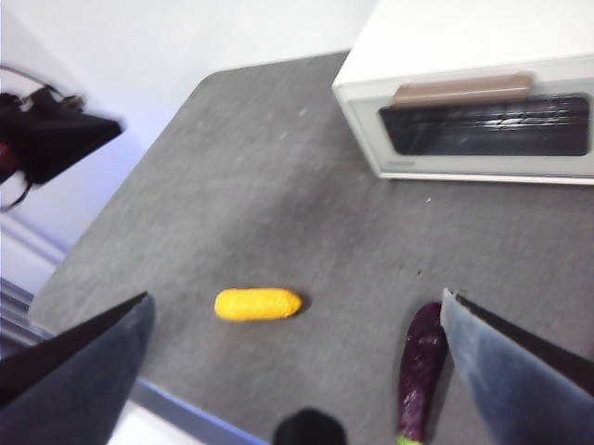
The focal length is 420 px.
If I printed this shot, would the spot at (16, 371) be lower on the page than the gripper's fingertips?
yes
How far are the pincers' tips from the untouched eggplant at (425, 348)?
35.0 cm
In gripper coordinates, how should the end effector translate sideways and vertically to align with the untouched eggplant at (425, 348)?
12.8 cm right, 21.2 cm down
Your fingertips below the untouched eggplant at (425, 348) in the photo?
no
